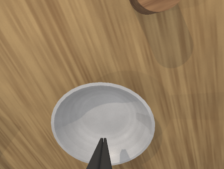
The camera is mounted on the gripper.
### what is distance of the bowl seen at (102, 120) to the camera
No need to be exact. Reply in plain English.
Along the camera's viewing axis, the bowl seen at (102, 120) is 17 cm out.

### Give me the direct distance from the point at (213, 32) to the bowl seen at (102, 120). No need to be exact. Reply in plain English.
The vector from the point at (213, 32) to the bowl seen at (102, 120) has a length of 14 cm.

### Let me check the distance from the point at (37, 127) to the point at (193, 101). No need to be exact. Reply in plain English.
The point at (193, 101) lies at a distance from the point at (37, 127) of about 19 cm.

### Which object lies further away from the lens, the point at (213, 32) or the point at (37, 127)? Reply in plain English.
Between the point at (37, 127) and the point at (213, 32), the one that lies farther from the camera is the point at (37, 127).

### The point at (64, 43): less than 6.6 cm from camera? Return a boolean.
False

